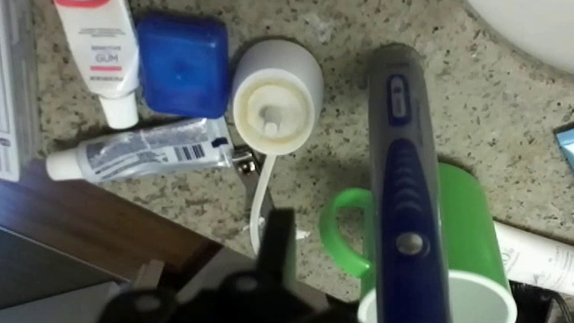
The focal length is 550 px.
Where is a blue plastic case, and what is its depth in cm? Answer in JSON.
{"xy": [185, 72], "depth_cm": 26.6}
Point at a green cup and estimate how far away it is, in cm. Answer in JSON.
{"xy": [479, 291], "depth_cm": 26.2}
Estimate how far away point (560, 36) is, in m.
0.276
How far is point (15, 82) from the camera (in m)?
0.264
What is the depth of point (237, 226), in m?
0.366
